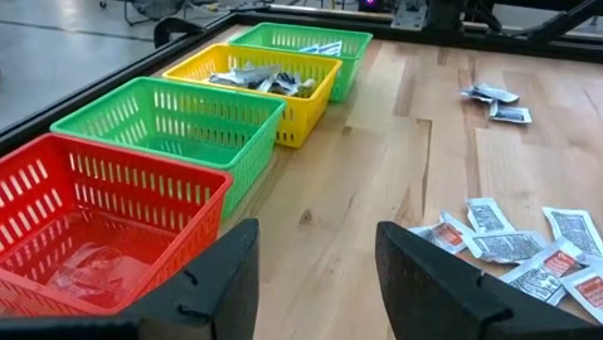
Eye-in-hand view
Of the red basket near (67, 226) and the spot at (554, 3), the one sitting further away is the spot at (554, 3).
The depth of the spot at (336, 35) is 565mm.
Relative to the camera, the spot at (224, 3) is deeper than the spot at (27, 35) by 1051mm.
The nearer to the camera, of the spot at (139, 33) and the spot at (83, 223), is the spot at (83, 223).
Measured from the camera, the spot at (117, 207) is 310mm away.
